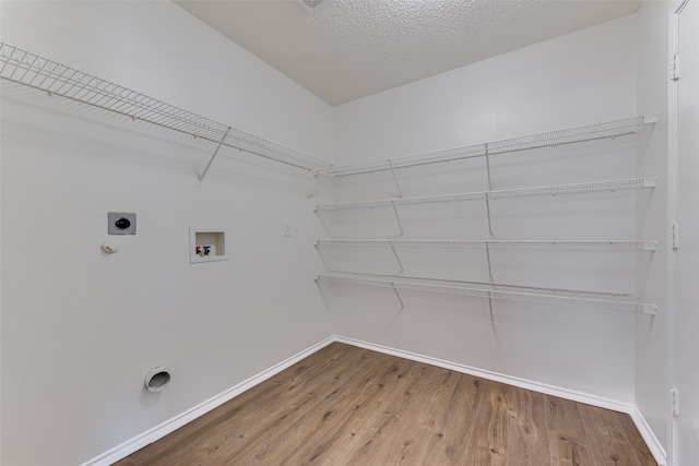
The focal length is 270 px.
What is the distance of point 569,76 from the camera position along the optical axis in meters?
1.81

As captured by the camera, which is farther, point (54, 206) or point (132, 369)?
point (132, 369)

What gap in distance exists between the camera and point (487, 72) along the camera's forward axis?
208 cm

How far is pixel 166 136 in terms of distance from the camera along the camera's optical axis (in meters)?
1.56

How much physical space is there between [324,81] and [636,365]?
120 inches

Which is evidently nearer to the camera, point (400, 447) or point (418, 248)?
point (400, 447)

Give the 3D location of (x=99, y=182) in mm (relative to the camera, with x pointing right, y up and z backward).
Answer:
(-1222, 246, -1306)

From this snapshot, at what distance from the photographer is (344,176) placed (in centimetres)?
279

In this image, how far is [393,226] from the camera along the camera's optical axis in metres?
2.47

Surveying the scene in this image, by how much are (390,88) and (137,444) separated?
309 centimetres

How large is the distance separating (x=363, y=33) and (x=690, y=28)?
5.18 ft

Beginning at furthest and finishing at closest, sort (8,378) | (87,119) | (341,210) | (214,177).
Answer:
(341,210) > (214,177) > (87,119) > (8,378)

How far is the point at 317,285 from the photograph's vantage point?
2.66m

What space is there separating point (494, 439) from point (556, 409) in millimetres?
567

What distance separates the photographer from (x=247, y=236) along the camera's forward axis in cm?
200

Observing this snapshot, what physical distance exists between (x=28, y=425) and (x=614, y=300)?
116 inches

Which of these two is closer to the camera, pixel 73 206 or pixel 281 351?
pixel 73 206

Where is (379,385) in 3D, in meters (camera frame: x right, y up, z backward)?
(0.23, -1.15, -2.01)

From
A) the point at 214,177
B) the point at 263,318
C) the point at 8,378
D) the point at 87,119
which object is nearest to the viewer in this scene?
the point at 8,378

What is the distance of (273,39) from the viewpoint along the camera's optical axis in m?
1.89

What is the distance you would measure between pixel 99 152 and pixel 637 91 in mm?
3038

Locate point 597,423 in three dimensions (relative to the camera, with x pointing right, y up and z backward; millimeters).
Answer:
(1458, -1121, -1564)

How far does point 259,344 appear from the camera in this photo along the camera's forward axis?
2.08 meters
